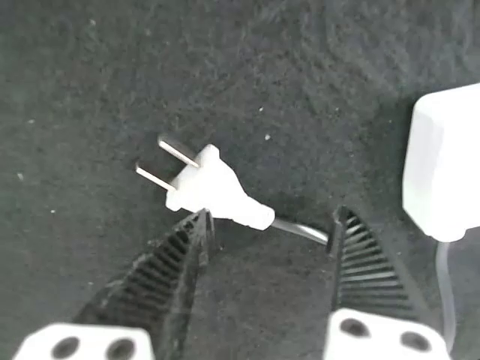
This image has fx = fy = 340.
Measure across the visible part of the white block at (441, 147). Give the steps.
Real size ≈ 5.5 cm
Endpoints: (441, 91), (441, 241)
Size in pixels = 241 − 91 = 150 px
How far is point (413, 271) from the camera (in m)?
0.163
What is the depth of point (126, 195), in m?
0.118
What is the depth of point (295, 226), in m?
0.137
